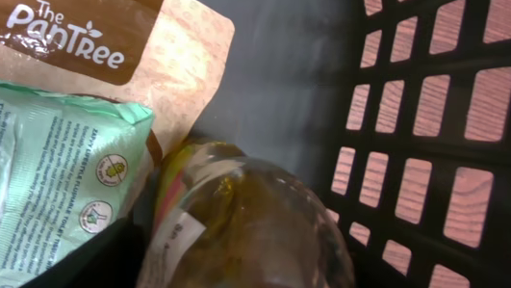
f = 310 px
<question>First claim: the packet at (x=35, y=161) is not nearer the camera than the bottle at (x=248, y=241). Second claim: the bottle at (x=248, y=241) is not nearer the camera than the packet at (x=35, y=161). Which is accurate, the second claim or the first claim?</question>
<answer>the first claim</answer>
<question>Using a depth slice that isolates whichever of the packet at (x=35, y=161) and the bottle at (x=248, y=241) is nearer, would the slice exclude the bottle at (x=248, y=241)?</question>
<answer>no</answer>
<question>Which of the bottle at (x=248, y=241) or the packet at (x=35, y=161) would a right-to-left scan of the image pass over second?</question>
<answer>the packet</answer>
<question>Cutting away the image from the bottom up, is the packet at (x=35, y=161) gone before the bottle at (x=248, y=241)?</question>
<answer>no</answer>
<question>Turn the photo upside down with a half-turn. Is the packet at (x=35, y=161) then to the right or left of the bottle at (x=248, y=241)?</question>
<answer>right</answer>
